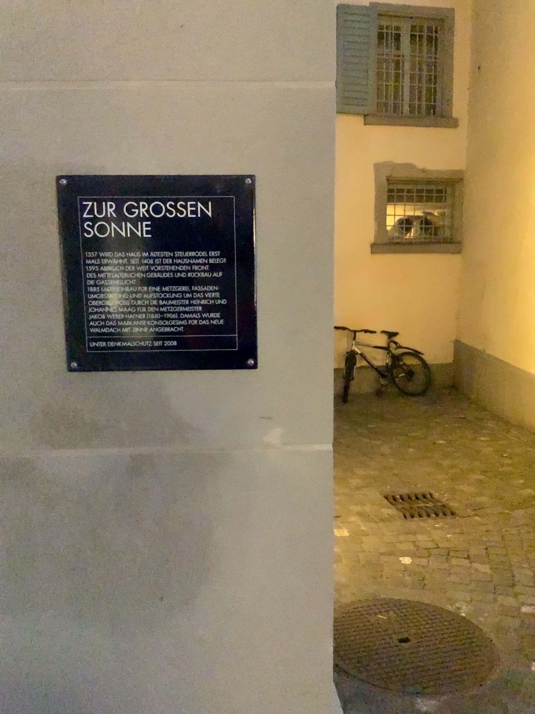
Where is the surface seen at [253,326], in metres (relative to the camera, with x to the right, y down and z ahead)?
(-0.02, -0.03, 0.88)

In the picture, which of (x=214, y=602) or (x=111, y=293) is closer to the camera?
(x=111, y=293)

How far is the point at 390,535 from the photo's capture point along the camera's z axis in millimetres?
3484

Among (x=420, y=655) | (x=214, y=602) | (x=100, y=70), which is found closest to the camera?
(x=100, y=70)

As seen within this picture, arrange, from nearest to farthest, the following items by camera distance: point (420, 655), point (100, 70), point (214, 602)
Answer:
point (100, 70) < point (214, 602) < point (420, 655)

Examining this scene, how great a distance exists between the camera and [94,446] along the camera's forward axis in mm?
896

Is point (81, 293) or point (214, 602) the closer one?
point (81, 293)

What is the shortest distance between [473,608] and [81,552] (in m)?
2.29

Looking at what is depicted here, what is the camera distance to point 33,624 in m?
0.93

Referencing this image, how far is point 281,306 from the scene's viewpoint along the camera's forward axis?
0.87 m

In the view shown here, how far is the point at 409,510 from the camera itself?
3879 millimetres

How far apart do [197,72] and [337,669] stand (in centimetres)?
211

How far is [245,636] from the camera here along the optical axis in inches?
37.0

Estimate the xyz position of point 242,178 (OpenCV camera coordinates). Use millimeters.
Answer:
(-34, -243, 846)

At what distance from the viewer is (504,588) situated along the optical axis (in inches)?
112

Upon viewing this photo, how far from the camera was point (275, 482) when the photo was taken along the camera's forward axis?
91 cm

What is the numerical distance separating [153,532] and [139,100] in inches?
25.0

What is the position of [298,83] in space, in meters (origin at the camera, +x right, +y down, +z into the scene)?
(0.04, -0.37, 0.83)

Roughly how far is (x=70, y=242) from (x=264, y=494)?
472 millimetres

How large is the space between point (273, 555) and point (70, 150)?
0.67 m

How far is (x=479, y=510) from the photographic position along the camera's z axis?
3.86 m

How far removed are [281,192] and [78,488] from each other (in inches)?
21.1
